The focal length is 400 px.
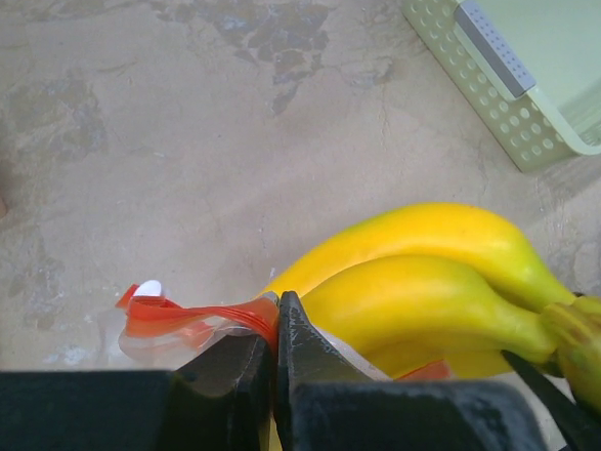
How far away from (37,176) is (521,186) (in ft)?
1.39

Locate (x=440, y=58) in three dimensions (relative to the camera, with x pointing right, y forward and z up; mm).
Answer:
(127, 362, 151)

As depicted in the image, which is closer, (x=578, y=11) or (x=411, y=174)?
(x=411, y=174)

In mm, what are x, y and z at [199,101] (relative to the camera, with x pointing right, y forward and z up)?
(-90, 353, 109)

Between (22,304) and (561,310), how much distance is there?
0.37 meters

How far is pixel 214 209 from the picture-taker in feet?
1.11

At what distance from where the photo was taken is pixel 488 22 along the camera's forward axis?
285mm

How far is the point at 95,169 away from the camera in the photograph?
13.36 inches

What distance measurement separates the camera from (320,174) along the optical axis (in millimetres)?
348

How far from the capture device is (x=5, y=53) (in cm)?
35.2

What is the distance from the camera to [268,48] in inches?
14.35

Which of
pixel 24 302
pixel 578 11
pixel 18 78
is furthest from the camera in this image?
pixel 578 11

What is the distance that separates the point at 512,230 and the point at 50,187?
347mm

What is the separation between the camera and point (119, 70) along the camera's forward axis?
0.35 metres

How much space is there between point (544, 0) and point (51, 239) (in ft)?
1.64

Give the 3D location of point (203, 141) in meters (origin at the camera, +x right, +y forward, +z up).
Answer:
(-0.085, 0.348, 0.073)

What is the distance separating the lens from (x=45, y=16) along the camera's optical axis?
1.179 ft

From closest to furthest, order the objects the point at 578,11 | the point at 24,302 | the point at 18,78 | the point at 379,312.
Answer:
the point at 379,312 < the point at 24,302 < the point at 18,78 < the point at 578,11

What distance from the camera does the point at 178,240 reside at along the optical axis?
333 millimetres

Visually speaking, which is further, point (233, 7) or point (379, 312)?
point (233, 7)

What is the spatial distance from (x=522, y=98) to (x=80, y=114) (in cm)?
36.2

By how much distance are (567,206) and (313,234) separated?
230 millimetres
